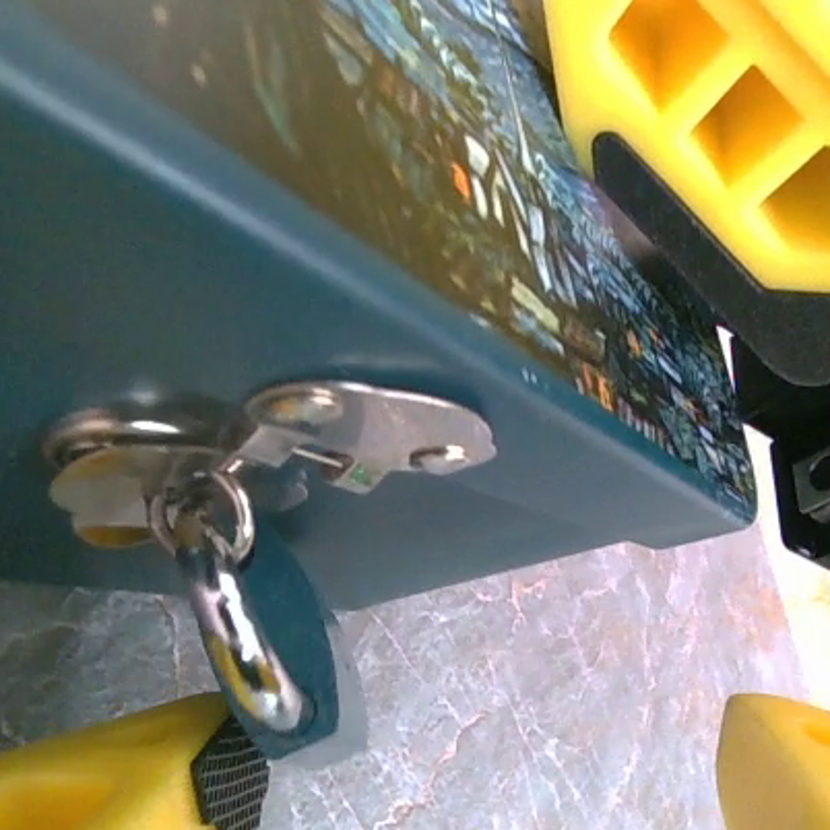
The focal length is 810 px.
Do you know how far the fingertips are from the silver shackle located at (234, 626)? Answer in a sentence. The straight-line distance between the gripper tips and the silver shackle located at (234, 626) is 1.5 in.
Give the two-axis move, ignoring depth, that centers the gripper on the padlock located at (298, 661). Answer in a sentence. Before approaching the padlock located at (298, 661), the arm must first move 0.6 in to the left and 0.9 in up.
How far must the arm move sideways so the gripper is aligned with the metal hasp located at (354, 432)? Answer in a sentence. Taken left-right from the claw, the metal hasp located at (354, 432) is located 0.4 in to the left.
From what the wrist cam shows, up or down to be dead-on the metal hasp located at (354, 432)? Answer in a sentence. Pointing the TCP at the metal hasp located at (354, 432) means moving it in the image up.
